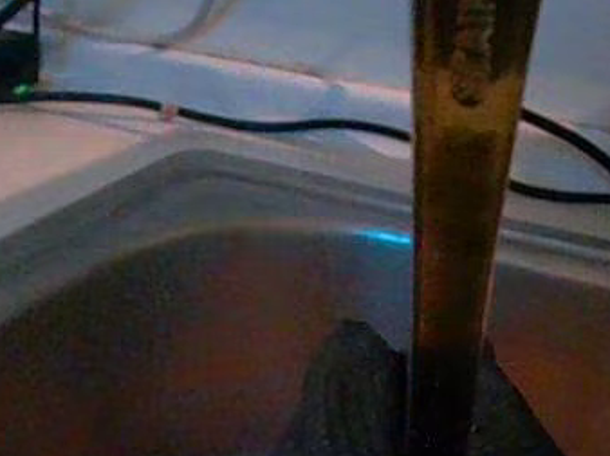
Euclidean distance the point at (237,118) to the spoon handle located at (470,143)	39.3 centimeters
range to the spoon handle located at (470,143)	5.7 centimeters
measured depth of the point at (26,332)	25.7 centimeters
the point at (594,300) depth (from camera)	31.2 centimeters
